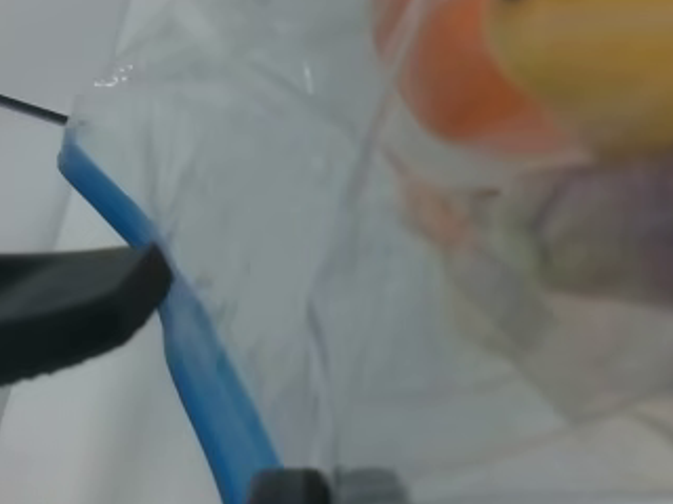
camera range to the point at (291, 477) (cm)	11
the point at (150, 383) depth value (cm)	57
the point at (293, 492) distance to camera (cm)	11
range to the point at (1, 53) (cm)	76
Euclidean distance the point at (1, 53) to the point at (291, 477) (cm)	69
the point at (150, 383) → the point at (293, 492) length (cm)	46
